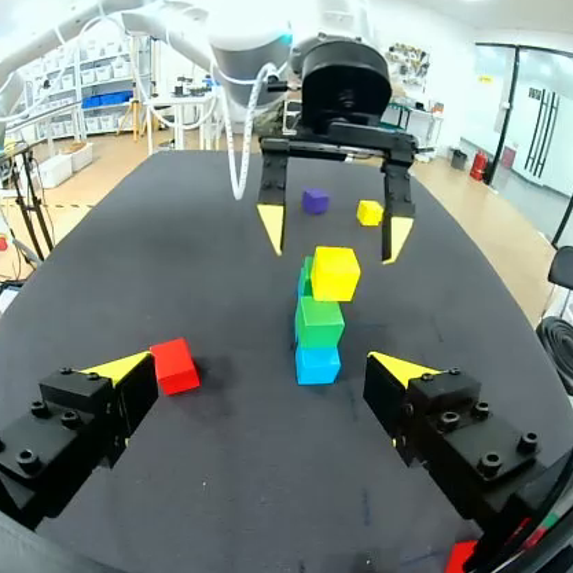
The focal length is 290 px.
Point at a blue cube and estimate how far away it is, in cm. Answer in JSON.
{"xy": [319, 364], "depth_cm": 20.8}
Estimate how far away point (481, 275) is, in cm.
35.4
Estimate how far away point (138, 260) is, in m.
0.33
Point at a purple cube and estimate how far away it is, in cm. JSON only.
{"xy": [315, 199], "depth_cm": 44.0}
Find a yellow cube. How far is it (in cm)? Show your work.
Location: (337, 268)
Endpoints: (335, 300), (337, 248)
Apparent span = sqrt((337 - 335)**2 + (300 - 248)**2) = 52 px
Physical span ~ 4.0 cm
Depth = focal length * physical span / apparent span = 290 * 4.0 / 52 = 22.3 cm
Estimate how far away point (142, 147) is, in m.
3.13
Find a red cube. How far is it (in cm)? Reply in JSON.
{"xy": [175, 368], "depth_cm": 19.1}
